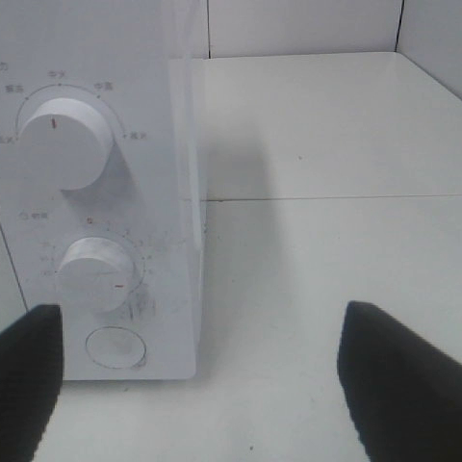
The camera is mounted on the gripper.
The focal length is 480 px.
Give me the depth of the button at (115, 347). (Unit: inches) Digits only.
11.3
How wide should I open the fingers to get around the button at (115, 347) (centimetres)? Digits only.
3.5
